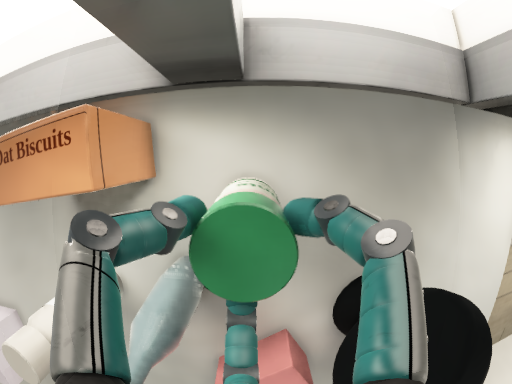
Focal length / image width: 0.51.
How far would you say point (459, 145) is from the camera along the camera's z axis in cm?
21.8

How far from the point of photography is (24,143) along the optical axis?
4.66 inches

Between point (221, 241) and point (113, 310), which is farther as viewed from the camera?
point (221, 241)

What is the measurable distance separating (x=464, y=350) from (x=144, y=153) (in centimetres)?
27.5

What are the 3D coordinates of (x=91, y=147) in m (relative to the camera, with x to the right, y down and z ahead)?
(-0.091, -0.025, 0.123)

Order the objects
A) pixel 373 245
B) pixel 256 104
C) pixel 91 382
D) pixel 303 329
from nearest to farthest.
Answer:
pixel 91 382 < pixel 373 245 < pixel 256 104 < pixel 303 329

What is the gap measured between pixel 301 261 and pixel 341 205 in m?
0.144

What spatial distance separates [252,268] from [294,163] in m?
0.129

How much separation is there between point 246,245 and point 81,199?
20.9 cm

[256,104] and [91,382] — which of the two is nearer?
[91,382]

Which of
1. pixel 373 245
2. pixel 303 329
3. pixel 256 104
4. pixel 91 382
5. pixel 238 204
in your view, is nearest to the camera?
pixel 91 382

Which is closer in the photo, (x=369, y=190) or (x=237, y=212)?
(x=237, y=212)

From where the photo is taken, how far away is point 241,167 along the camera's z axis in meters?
0.221

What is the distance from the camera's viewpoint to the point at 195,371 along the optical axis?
0.252 meters

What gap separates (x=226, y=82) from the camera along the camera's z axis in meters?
0.272

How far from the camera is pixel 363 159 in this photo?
8.68 inches

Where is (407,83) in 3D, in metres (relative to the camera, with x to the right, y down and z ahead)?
(0.189, -0.136, 0.267)

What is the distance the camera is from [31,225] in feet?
0.749

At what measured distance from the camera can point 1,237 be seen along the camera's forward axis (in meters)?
0.231

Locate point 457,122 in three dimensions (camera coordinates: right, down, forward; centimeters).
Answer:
(21.8, -7.5, 21.5)

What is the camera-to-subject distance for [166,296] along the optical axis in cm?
15.5

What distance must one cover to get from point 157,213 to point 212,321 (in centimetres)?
19.2
